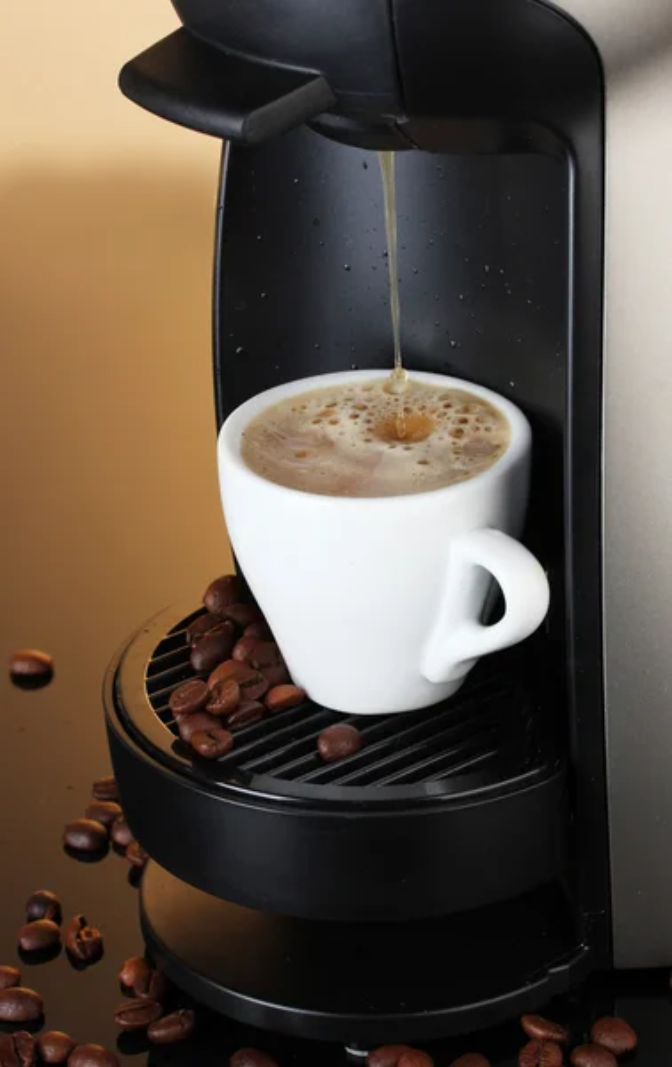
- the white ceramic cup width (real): 8.5 centimetres
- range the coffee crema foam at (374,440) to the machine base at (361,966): 14.2 centimetres
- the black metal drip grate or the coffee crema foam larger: The black metal drip grate
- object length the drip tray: 11.7 centimetres
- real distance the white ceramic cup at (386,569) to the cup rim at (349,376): 9.1 centimetres
